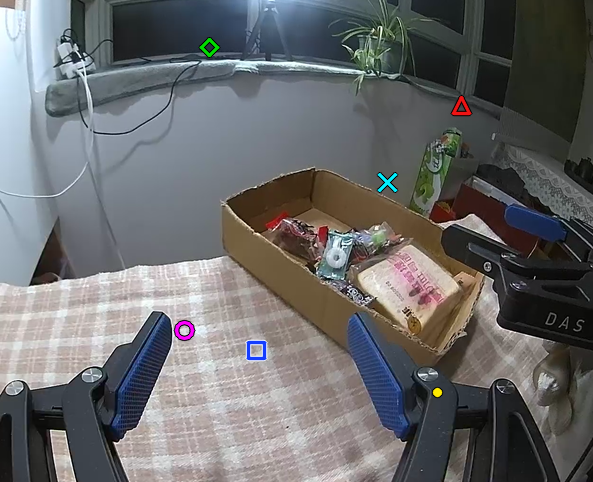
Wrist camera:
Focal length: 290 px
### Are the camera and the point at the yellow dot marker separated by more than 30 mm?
Yep.

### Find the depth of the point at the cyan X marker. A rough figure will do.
920 mm.

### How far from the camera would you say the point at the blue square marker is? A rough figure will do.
235 mm.

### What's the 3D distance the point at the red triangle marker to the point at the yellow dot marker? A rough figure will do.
1091 mm.

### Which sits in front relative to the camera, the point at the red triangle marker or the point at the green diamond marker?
The point at the red triangle marker.

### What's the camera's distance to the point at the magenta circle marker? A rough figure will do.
237 mm.

